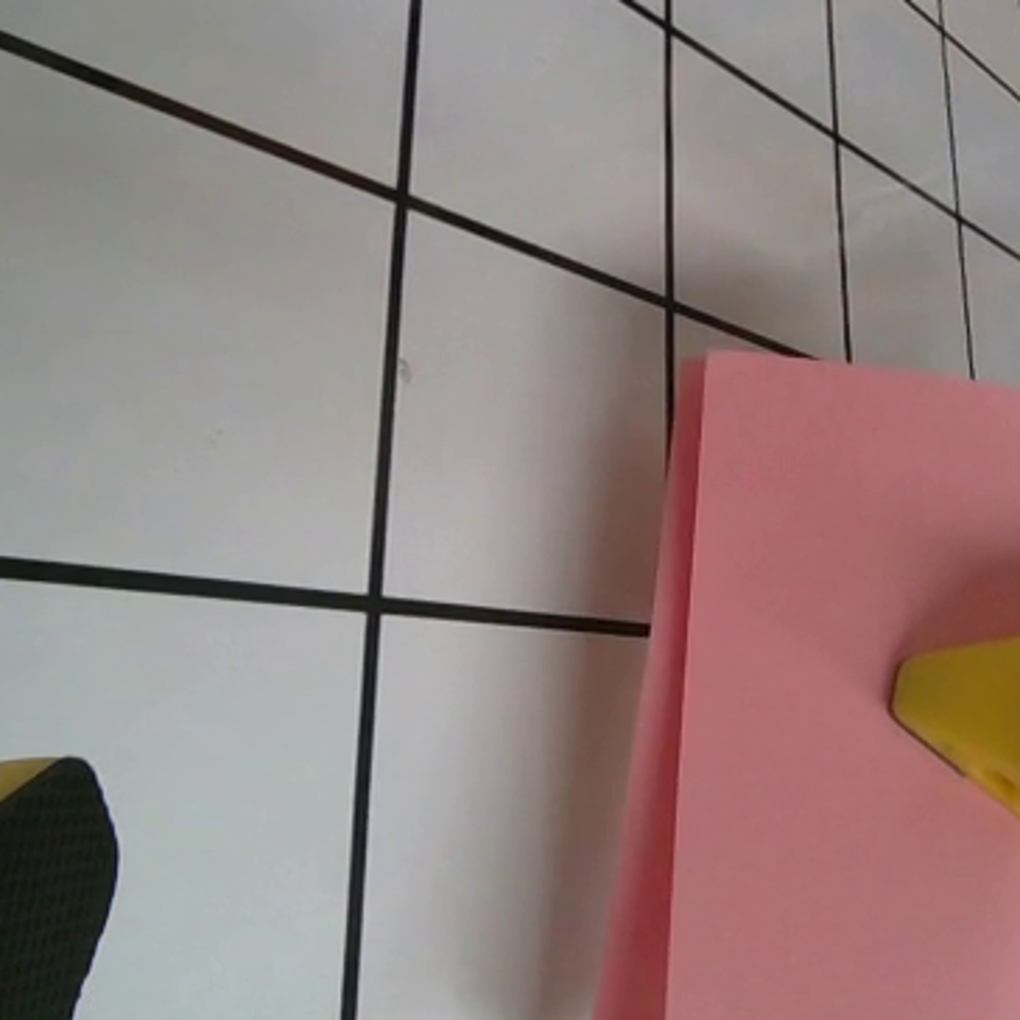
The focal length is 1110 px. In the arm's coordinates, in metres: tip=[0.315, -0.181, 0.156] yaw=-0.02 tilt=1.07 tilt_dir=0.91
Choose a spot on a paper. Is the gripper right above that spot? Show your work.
Paper: at (842, 683)
Spot straight below the gripper: (11, 788)
Error right in the picture ~ 0.148 m
Error up in the picture ~ 0.023 m
Picture right, in the arm's axes = (cos(yaw), sin(yaw)) = (cos(-0.02), sin(-0.02)) = (1.000, -0.020)
Picture up, in the arm's axes = (-sin(yaw), cos(yaw)) = (0.020, 1.000)
Move = error right * picture right + error up * picture up = 0.148 * (1.000, -0.020) + 0.023 * (0.020, 1.000) = (0.148, 0.020) m
Goal = tip + move = (0.315, -0.181) + (0.148, 0.020) = (0.463, -0.161) m
Length of the move = sqrt(0.148**2 + 0.020**2) = 0.149 m
Lined up (within 0.02 m)? 0.149 >= 0.02, so no
